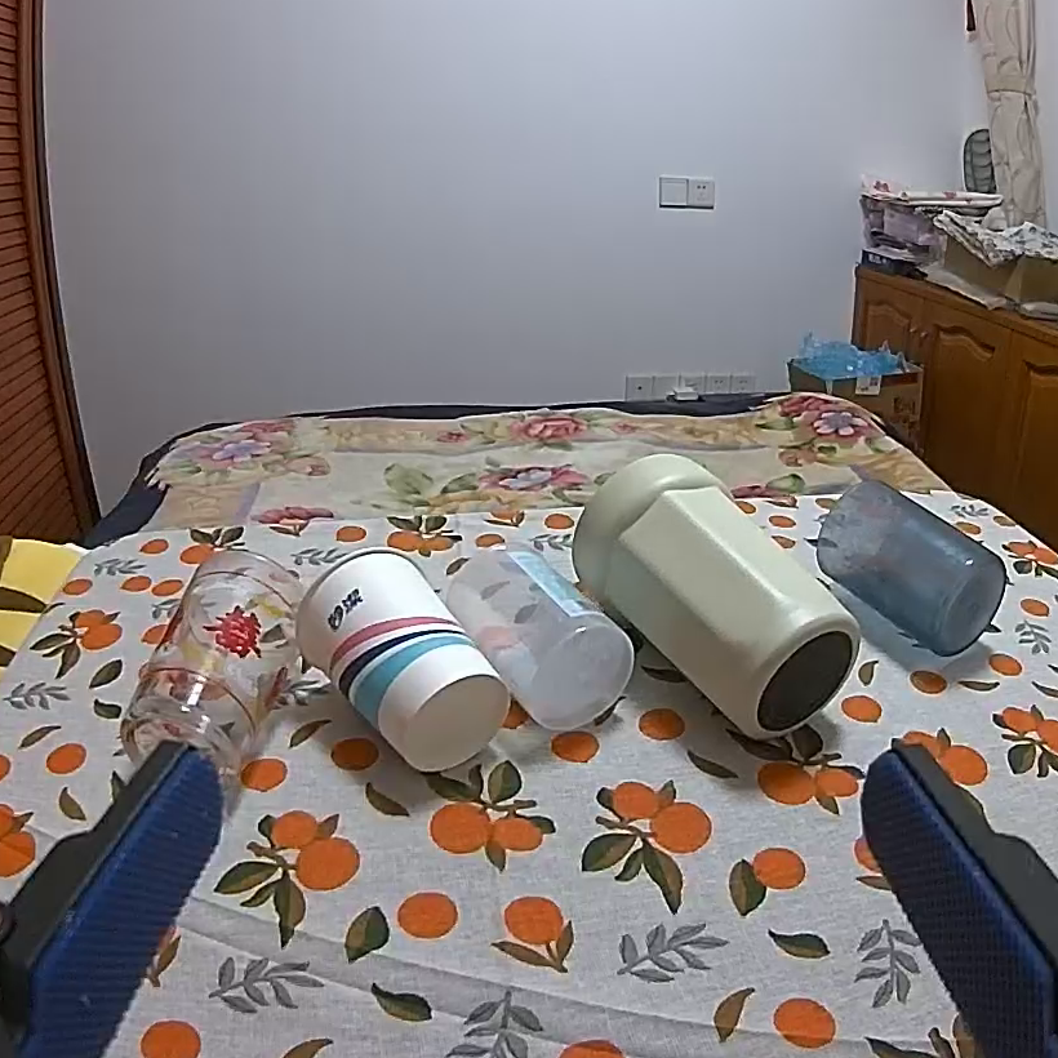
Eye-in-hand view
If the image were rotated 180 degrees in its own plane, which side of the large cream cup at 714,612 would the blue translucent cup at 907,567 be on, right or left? left
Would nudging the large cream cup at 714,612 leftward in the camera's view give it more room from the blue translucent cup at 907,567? yes
